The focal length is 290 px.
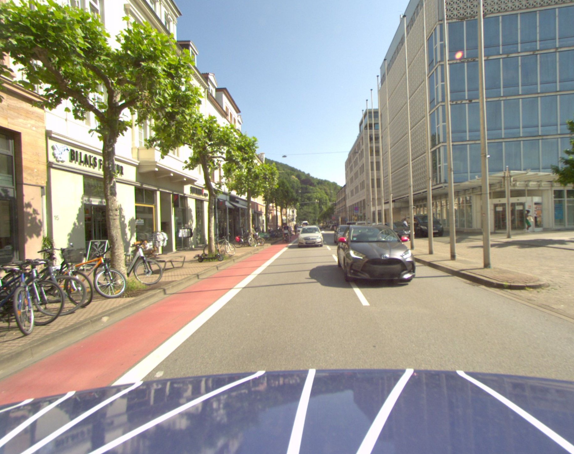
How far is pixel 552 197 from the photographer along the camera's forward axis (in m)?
20.7

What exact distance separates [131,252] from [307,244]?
40.4 feet

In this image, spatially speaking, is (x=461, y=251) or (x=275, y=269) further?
(x=461, y=251)

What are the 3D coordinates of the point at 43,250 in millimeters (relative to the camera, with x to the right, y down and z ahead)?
(-8157, 786, 10646)

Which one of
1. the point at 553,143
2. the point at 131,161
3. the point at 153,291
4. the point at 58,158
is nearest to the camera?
the point at 153,291

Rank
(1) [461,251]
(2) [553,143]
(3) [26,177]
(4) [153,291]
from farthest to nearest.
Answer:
(2) [553,143]
(1) [461,251]
(3) [26,177]
(4) [153,291]

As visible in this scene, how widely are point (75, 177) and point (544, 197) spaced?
29970 millimetres

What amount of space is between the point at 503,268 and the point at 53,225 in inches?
609

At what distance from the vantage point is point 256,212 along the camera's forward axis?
4491 centimetres

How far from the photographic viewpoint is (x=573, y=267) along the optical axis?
826 centimetres

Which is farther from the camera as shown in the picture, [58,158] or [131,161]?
[131,161]

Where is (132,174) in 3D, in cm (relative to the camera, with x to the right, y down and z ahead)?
(-783, -269, 1567)

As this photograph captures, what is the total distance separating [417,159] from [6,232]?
3689cm

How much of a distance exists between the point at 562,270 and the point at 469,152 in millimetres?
23829

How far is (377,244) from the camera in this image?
319 inches

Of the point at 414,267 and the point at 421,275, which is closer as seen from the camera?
the point at 421,275

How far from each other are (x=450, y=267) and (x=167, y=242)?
55.3 ft

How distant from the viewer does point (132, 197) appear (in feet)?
50.9

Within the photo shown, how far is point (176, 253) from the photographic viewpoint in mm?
19442

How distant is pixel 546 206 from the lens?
2095 cm

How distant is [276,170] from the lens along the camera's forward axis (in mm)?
21725

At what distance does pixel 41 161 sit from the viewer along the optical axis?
34.9ft

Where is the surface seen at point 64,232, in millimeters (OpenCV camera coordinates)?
(-8062, 193, 11403)
